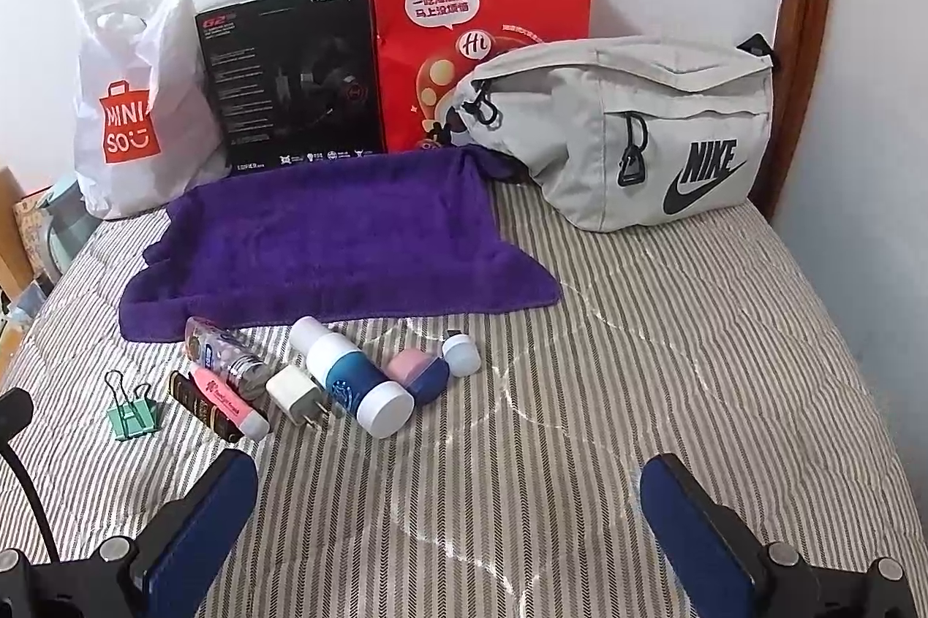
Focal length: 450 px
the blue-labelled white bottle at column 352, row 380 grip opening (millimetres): 34
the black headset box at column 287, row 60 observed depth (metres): 0.420
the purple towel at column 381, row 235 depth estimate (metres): 0.418
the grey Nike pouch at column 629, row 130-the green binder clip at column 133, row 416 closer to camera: green binder clip
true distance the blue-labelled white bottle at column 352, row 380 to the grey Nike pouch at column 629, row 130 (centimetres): 30.3
